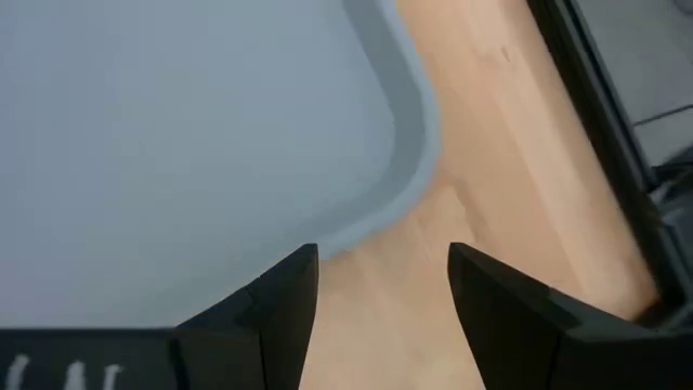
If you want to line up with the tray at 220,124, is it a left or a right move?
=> left
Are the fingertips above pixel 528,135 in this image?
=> no
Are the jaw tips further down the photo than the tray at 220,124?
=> yes
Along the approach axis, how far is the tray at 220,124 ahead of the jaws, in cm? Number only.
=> 9.9
